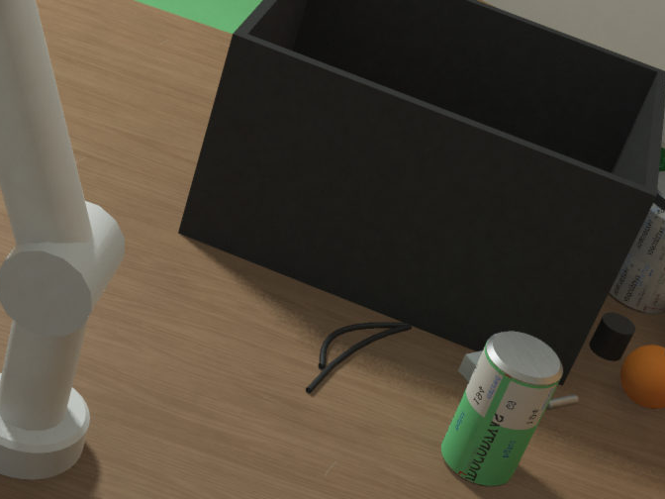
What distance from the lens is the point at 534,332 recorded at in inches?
50.65

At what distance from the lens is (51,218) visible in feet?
2.97

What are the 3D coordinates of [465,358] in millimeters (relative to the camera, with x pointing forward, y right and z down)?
(1266, 123, 101)

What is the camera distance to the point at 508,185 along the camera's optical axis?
1.22m

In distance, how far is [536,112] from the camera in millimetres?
1492

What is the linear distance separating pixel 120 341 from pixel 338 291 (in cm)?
24.3

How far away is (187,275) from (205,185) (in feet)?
0.29

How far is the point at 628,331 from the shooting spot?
1356 mm

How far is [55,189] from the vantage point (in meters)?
0.90

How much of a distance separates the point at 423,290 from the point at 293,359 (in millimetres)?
155

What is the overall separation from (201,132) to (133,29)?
236mm

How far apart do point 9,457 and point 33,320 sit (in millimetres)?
122

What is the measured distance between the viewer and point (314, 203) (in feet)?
4.19

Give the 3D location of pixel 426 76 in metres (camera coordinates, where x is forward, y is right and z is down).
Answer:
(1.503, 0.103, -0.190)

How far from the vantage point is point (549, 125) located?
1.50 meters

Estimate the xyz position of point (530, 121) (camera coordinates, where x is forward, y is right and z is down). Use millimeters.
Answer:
(1498, 218, -141)

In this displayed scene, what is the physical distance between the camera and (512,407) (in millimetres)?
1099

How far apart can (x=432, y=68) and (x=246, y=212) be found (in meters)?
0.32

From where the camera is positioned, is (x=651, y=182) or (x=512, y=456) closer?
(x=512, y=456)
